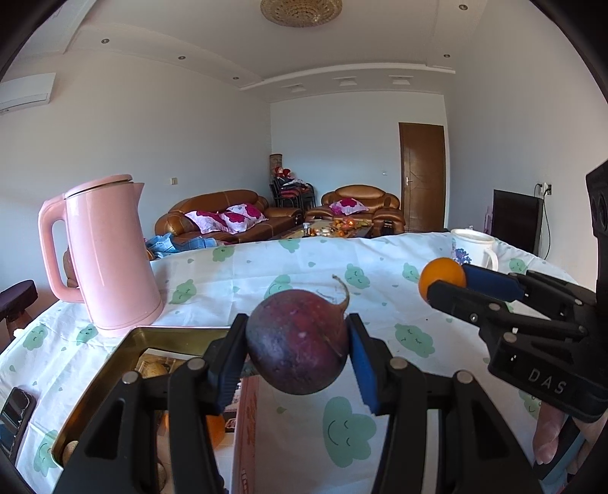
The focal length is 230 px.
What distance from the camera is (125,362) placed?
0.588ft

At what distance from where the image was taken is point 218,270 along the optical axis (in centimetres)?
41.3

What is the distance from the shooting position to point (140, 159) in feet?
6.562

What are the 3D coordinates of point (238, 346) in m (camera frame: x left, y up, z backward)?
(0.025, -0.036, -0.090)

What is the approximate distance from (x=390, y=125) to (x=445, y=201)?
1.739m

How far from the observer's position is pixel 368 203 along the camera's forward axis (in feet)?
11.775

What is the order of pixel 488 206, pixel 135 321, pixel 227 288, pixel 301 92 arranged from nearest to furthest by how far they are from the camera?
pixel 135 321, pixel 227 288, pixel 488 206, pixel 301 92

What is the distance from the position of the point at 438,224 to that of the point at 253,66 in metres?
4.226

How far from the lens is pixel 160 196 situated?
235.5 centimetres

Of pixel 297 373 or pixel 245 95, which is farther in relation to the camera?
pixel 245 95

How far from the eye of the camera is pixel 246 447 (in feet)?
0.383

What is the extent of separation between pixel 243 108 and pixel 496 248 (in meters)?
4.332

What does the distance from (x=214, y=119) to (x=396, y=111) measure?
3.203 meters

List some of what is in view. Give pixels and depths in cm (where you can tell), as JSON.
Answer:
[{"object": "open gold-lined tin box", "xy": [113, 364], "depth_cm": 15.8}, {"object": "dark purple round fruit", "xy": [298, 338], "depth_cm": 8.6}, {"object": "dark phone", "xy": [13, 416]}, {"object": "pink kettle", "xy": [108, 258], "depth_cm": 24.6}, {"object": "orange fruit", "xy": [440, 275], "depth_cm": 13.2}]

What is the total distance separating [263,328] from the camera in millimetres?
91

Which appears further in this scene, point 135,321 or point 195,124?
point 195,124

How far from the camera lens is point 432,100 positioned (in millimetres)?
3018

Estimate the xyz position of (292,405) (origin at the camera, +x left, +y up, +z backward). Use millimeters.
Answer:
(5, -131, -180)
